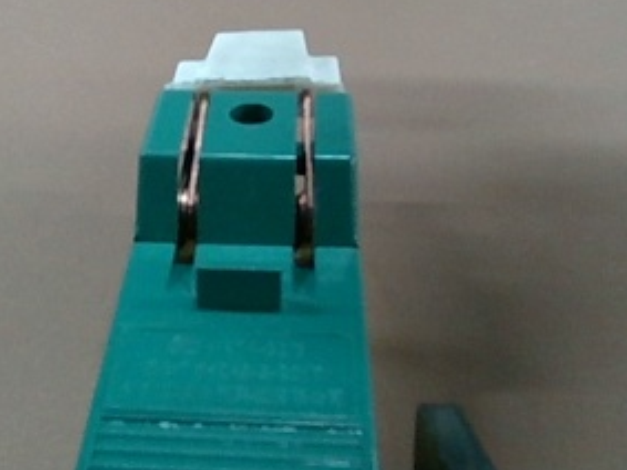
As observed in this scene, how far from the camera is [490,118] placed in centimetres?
27.1

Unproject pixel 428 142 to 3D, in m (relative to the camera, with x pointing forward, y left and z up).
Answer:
(0.258, -0.034, 0.028)

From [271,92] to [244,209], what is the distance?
0.031m

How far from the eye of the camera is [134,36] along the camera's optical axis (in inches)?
12.36

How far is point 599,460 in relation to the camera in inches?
6.61

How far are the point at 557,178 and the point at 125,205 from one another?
0.119 m

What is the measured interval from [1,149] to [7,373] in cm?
9.3

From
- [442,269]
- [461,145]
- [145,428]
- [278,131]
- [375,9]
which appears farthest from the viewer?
[375,9]

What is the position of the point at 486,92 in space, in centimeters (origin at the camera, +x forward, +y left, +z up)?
(28.5, -5.6, 4.7)

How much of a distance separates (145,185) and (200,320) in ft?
0.096

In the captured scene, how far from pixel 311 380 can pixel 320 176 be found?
0.128 ft

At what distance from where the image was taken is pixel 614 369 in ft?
0.612

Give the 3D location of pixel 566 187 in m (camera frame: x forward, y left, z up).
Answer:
(0.241, -0.068, 0.014)

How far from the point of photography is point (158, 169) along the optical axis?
0.518 feet

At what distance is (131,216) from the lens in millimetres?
223

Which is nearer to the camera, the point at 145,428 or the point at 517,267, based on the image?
the point at 145,428

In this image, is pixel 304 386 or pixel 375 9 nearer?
pixel 304 386

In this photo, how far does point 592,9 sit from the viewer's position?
13.55 inches

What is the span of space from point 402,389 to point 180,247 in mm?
54

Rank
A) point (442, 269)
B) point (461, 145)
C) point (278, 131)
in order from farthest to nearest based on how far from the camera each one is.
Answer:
point (461, 145), point (442, 269), point (278, 131)

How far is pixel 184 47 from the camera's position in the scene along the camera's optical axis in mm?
306

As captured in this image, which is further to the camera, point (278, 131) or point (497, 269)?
point (497, 269)

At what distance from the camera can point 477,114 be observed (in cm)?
27.3
